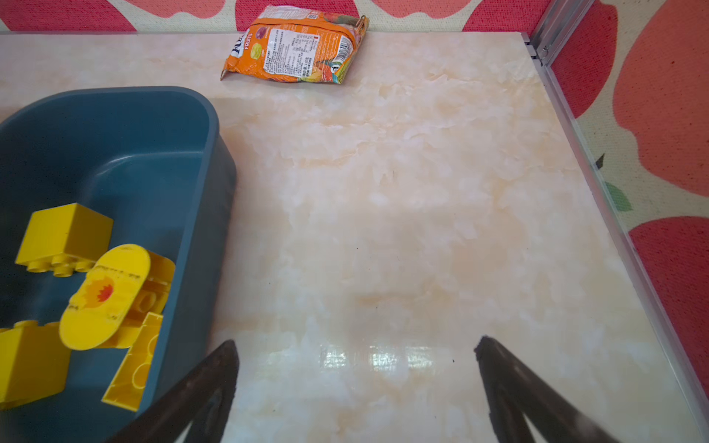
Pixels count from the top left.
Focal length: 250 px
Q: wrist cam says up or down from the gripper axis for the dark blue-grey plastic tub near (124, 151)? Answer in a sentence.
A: In the gripper's camera frame, the direction toward the dark blue-grey plastic tub is up.
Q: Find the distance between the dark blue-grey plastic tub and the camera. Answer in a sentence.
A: The distance between the lens and the dark blue-grey plastic tub is 23.8 centimeters.
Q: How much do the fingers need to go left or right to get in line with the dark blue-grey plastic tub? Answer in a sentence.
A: Laterally, the dark blue-grey plastic tub lies away from the gripper tips by 22.1 centimeters to the left.
